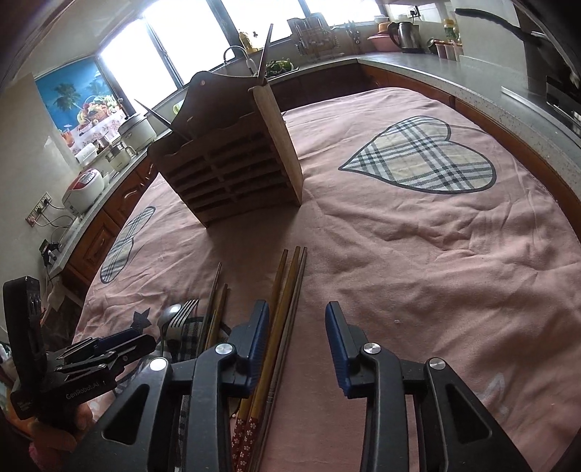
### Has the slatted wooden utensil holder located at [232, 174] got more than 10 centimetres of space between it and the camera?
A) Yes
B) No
A

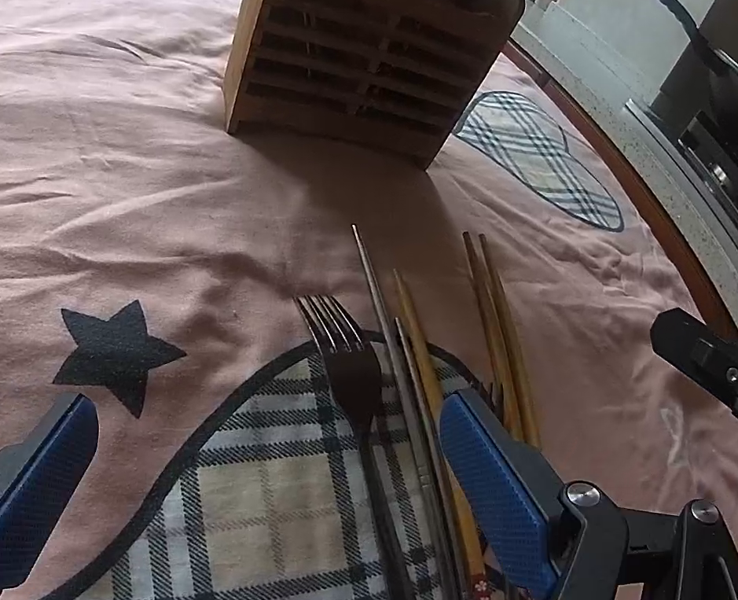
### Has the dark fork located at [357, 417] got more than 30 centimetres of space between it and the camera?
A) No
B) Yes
A

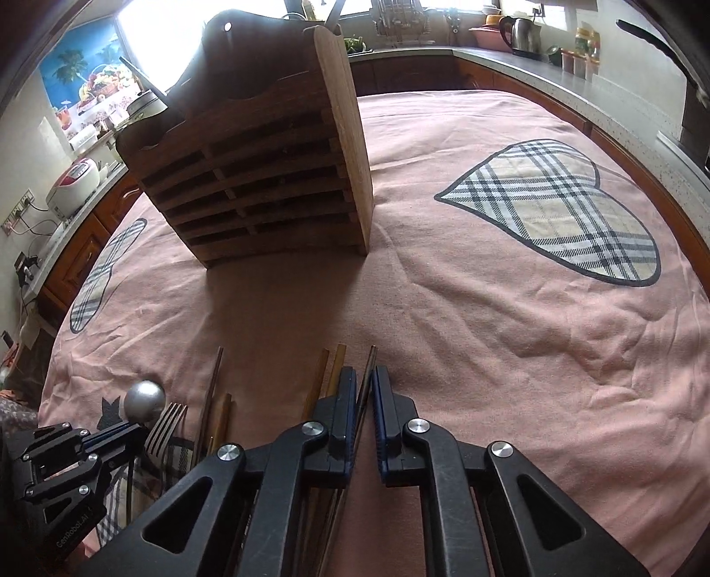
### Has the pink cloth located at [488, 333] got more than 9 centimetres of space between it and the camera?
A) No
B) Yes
B

